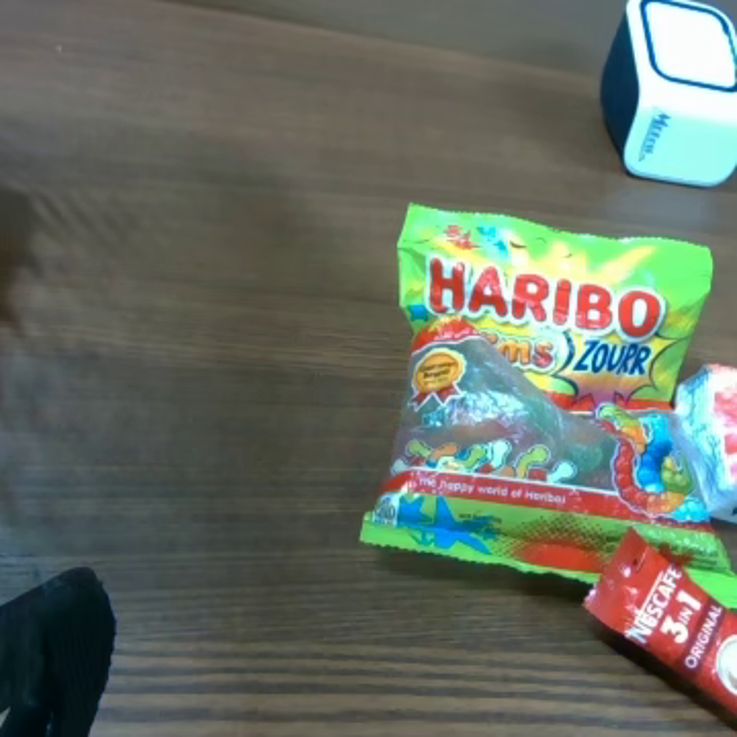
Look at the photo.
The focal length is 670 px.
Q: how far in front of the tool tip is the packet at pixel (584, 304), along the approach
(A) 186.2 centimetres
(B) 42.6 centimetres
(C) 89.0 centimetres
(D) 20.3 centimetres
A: D
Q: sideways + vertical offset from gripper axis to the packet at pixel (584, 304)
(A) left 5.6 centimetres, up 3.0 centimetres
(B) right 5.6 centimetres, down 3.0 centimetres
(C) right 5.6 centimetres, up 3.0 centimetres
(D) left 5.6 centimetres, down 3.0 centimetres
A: B
